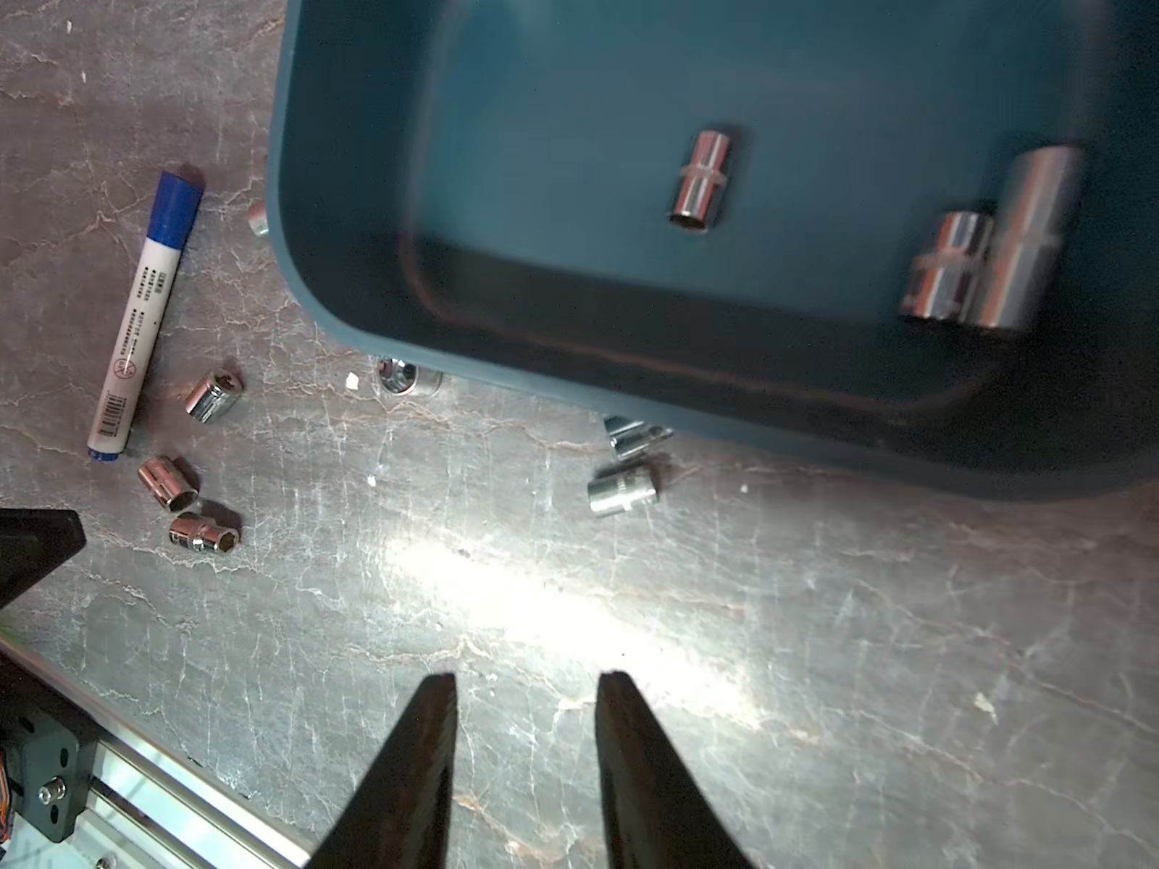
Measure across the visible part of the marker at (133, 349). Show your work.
Actual size ~ 14.3 cm
Endpoints: (101, 460), (183, 179)
Size in the image = sqrt((183 - 101)**2 + (460 - 179)**2) = 293 px
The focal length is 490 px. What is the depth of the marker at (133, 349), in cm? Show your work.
Distance from the camera = focal length * actual size / size in the image = 490 * 14.3 / 293 = 23.9 cm
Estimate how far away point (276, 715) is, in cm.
24.6
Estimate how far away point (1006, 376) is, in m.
0.15
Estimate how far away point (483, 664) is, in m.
0.21
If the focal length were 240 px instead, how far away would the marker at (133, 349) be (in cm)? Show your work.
Distance from the camera = focal length * actual size / size in the image = 240 * 14.3 / 293 = 11.7 cm
